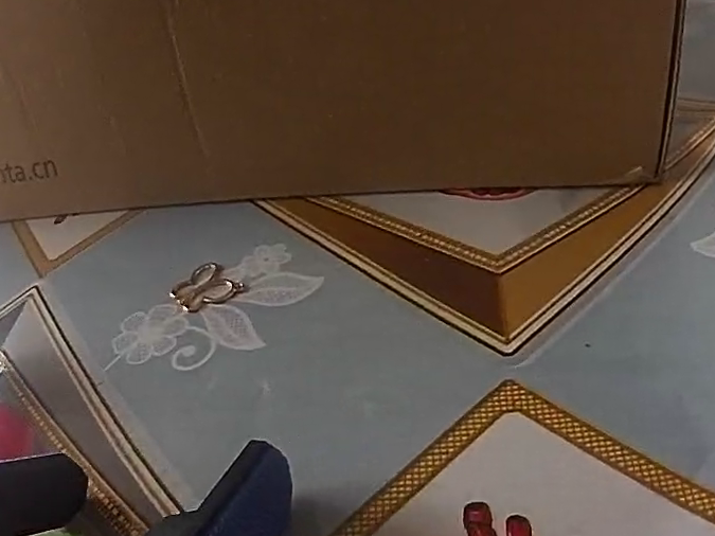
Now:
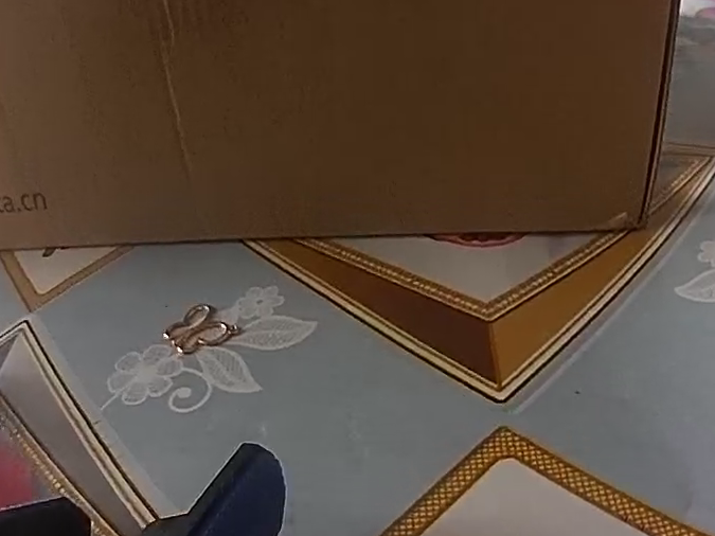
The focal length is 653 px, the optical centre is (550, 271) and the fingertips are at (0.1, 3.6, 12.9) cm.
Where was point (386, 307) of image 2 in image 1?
[394, 262]
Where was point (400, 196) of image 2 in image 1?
[410, 150]
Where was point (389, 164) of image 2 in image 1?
[398, 118]
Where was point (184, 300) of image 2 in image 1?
[192, 259]
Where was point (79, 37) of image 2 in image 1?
[84, 3]
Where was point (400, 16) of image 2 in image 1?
out of view
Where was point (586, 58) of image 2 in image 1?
[599, 7]
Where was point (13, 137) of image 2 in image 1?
[22, 105]
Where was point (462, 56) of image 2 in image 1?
[470, 7]
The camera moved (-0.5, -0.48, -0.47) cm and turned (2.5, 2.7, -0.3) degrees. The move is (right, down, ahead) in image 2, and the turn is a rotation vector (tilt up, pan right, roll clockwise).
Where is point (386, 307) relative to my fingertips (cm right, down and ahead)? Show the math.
In image 1: (394, 262)
Lens distortion: small
Without the rotation = (394, 262) rotated by (-2.5, -2.7, 0.3) degrees = (361, 290)
Disparity in x = 361 - 386 = -25 px
Pixels from centre = 361 - 550 = -189 px
Depth = (focal length * move right - pixels from centre * move ahead) / disparity = (653 * (-0.5) - (-189) * (-0.47)) / (-25) = (-326.5 - 88.83) / (-25) = -415.33 / (-25) = 16.6 cm
Right of the camera = (x - centre x) * depth / focal length = (386 - 550) * 16.6 / 653 = -4.2 cm
Down from the camera = (y - centre y) * depth / focal length = (307 - 271) * 16.6 / 653 = 0.9 cm
From the fingertips = (right, down, depth) - fingertips = (-4.2, 0.9, 16.6) - (0.1, 3.6, 12.9) = (-4.3, -2.7, 3.7) cm
Between the fingers? no
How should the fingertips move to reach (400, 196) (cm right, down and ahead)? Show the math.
In image 1: (410, 150)
Lens distortion: small
Without the rotation = (410, 150) rotated by (-2.5, -2.7, 0.3) degrees = (379, 177)
Disparity in x = 379 - 400 = -21 px
Pixels from centre = 379 - 550 = -171 px
Depth = (focal length * move right - pixels from centre * move ahead) / disparity = (653 * (-0.5) - (-171) * (-0.47)) / (-21) = (-326.5 - 80.37) / (-21) = -406.87 / (-21) = 19.4 cm
Right of the camera = (x - centre x) * depth / focal length = (400 - 550) * 19.4 / 653 = -4.5 cm
Down from the camera = (y - centre y) * depth / focal length = (196 - 271) * 19.4 / 653 = -2.2 cm
From the fingertips = (right, down, depth) - fingertips = (-4.5, -2.2, 19.4) - (0.1, 3.6, 12.9) = (-4.6, -5.8, 6.5) cm
Between the fingers? no
